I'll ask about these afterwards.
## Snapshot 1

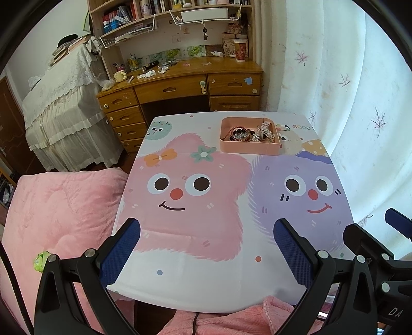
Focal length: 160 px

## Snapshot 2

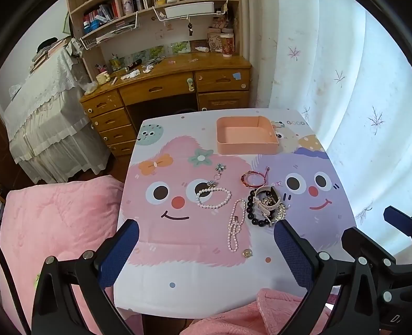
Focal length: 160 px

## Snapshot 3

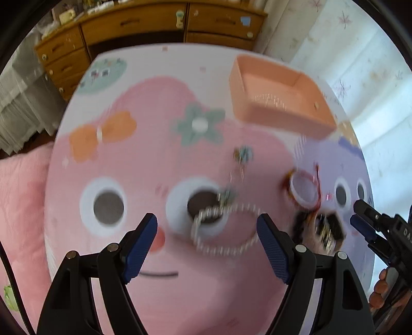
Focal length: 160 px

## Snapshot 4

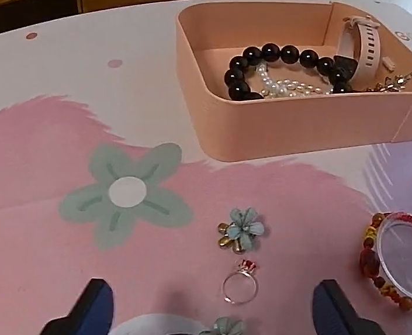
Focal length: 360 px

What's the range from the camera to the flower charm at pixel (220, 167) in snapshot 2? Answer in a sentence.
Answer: Along the camera's viewing axis, the flower charm at pixel (220, 167) in snapshot 2 is 440 millimetres out.
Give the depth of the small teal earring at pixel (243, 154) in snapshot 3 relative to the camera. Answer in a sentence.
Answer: The small teal earring at pixel (243, 154) in snapshot 3 is at a depth of 183 millimetres.
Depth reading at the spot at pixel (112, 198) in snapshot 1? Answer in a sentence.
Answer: The estimated depth of the spot at pixel (112, 198) in snapshot 1 from the camera is 603 millimetres.
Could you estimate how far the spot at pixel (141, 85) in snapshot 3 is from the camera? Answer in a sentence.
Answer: The photo places the spot at pixel (141, 85) in snapshot 3 at a depth of 210 millimetres.
